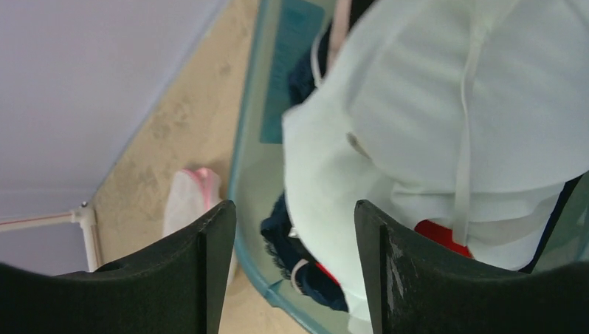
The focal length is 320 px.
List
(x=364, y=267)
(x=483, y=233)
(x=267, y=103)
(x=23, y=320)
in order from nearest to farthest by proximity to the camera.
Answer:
(x=23, y=320)
(x=364, y=267)
(x=483, y=233)
(x=267, y=103)

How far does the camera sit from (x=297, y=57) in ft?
0.893

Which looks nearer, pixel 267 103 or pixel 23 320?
pixel 23 320

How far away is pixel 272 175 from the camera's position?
0.292 meters

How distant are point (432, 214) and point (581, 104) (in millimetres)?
76

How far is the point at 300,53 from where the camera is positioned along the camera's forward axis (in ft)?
0.892

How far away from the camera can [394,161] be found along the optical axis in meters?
0.155

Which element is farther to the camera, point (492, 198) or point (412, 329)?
point (492, 198)

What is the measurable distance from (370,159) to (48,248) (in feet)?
3.165

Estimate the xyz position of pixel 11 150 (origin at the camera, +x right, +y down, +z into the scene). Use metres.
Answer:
(-0.510, -0.030, 0.578)

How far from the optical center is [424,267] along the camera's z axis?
2.83 inches

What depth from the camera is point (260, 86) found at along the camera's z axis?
27.0 cm

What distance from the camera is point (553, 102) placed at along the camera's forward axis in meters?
0.133

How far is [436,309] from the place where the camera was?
0.061 metres

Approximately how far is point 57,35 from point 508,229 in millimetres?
520

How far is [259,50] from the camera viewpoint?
263mm

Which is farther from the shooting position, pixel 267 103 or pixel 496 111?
pixel 267 103

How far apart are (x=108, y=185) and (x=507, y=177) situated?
781 millimetres

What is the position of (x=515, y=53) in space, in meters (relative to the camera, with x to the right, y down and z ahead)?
(0.093, -0.047, 0.133)

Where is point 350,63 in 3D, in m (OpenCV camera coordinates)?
(0.028, -0.052, 0.160)

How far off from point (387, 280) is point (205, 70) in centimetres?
42.6

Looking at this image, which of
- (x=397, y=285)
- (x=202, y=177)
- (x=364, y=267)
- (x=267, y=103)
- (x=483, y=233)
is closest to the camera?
(x=397, y=285)

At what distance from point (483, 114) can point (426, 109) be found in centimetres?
2.4
